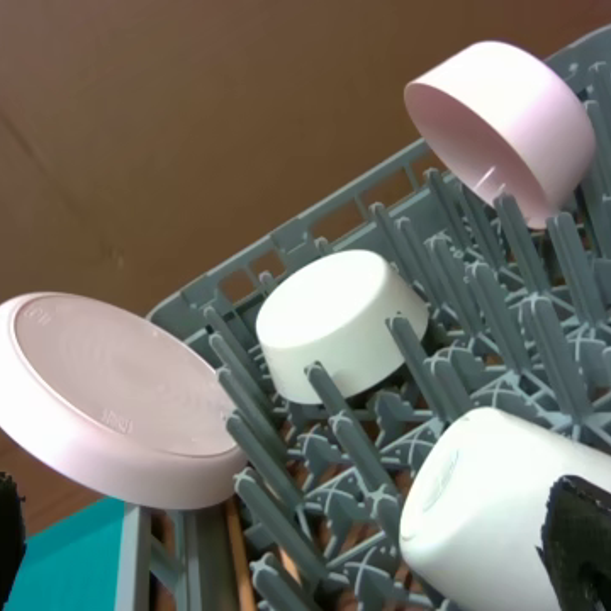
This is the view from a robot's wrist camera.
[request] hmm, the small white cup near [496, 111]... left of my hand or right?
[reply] right
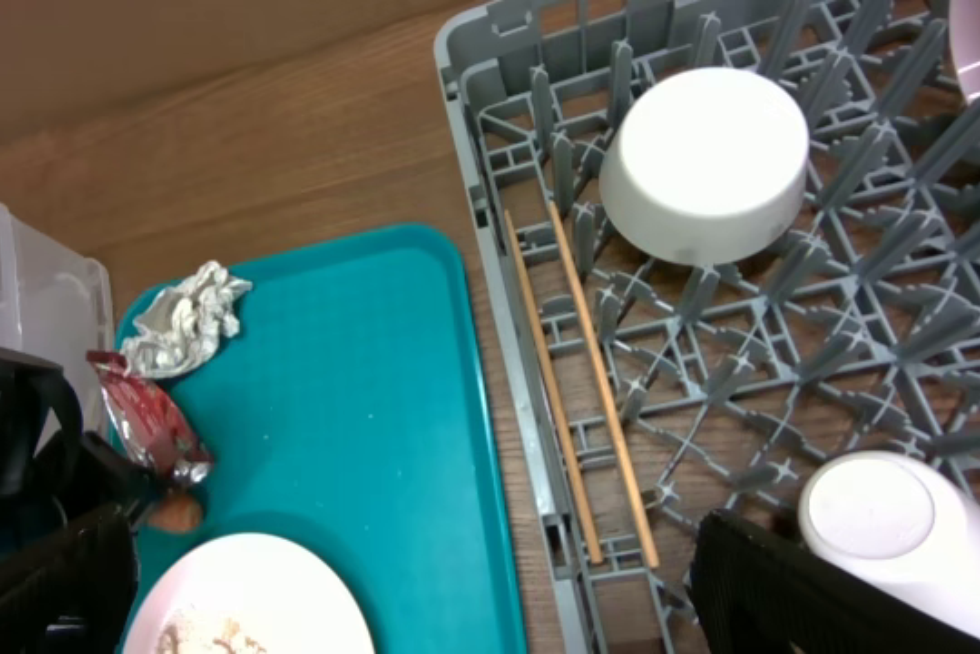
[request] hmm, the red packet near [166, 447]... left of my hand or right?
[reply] left
